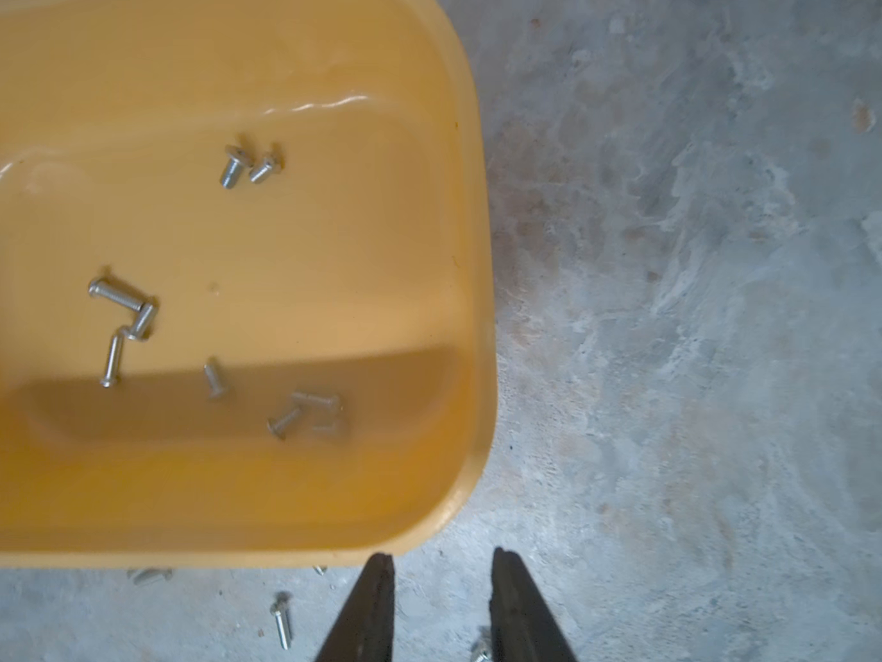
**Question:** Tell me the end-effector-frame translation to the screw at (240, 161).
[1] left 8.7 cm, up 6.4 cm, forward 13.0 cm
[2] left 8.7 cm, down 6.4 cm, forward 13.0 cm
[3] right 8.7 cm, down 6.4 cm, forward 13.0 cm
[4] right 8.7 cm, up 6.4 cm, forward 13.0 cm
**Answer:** 1

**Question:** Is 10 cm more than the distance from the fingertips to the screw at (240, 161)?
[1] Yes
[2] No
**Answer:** 2

